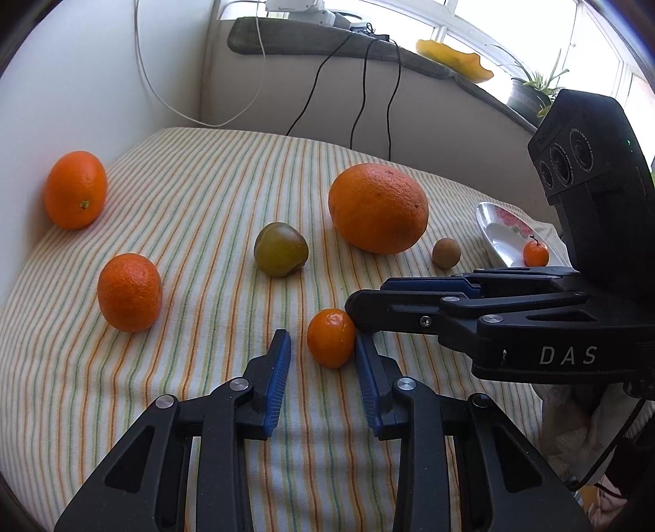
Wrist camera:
**Estimate how far from the lens the green-brown plum at <281, 250> is.
[a] 13 cm
[b] 7 cm
[c] 28 cm**
[a] 13 cm

**How far from the camera would you say the small orange fruit at <535, 254> is?
[a] 40 cm
[b] 21 cm**
[b] 21 cm

**The brown fruit at <446, 254> further away than the white flowered plate at <506, 235>?
[a] No
[b] Yes**
[a] No

**Please tell me the depth of pixel <504, 101> as seen from the camera.
[a] 44 cm
[b] 28 cm**
[a] 44 cm

**Checking: how far is pixel <428, 226> from my camera right now?
[a] 23 cm
[b] 33 cm
[c] 16 cm**
[a] 23 cm

**Tell me if pixel <461, 144> is nearer to the camera than 100 cm.
[a] No
[b] Yes**
[b] Yes

